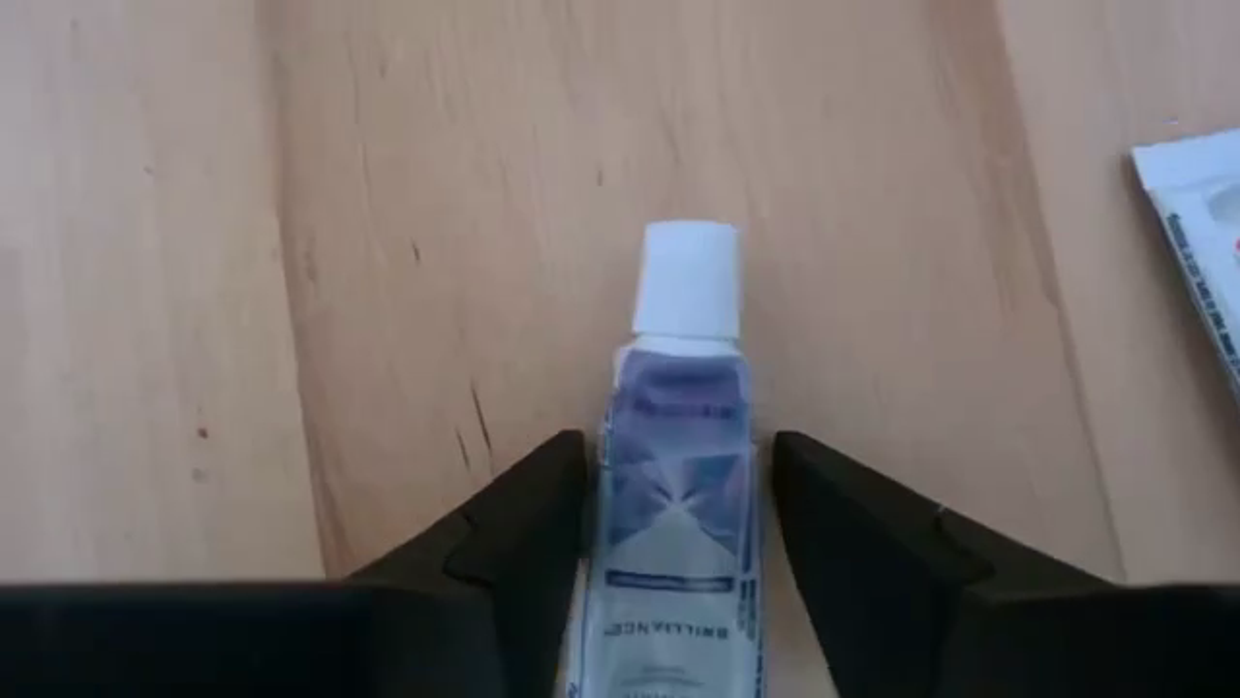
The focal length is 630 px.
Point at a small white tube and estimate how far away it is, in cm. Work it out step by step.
Pixel: (675, 493)
Edge pixels: (597, 459), (756, 459)
Apparent size = 756 − 597 = 159 px
Real size ≈ 2.1 cm
Distance from the camera = focal length × real size / apparent size = 630 × 2.1 / 159 = 8.3 cm
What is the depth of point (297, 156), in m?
0.10
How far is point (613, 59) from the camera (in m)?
0.10
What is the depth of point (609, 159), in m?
0.10
